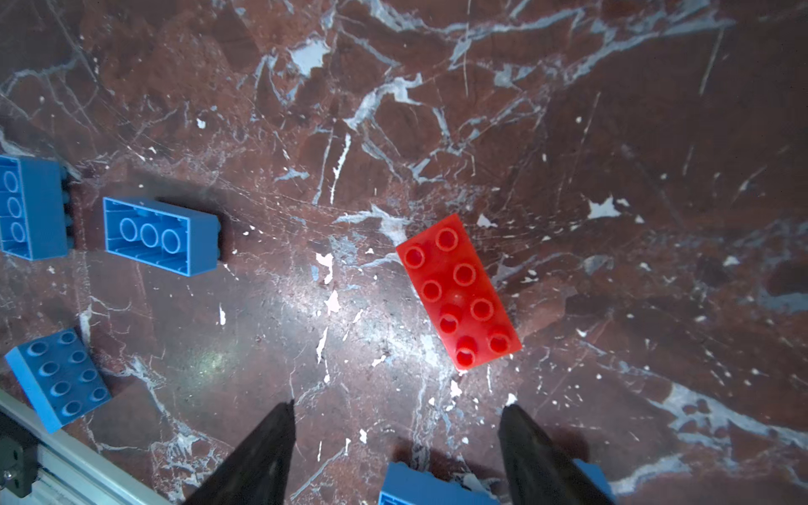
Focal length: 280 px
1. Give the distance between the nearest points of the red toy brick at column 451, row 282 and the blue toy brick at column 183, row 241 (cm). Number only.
11.3
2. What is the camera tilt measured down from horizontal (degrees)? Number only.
74
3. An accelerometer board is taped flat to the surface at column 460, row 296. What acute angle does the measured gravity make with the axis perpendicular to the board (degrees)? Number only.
5
